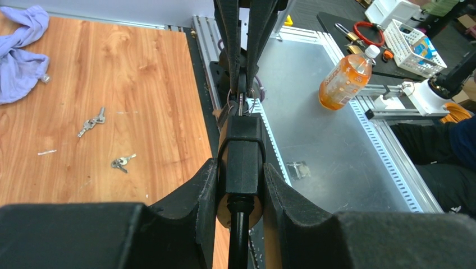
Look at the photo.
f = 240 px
Using a camera-centered coordinate system with x right, y down, z forward, where is the key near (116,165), in inches?
-9.1, 2.0, 17.5
Suppose the camera sits at the origin with axes x right, y down, z forward. Where, in inches, is the orange bottle?
11.0, -6.1, 25.1
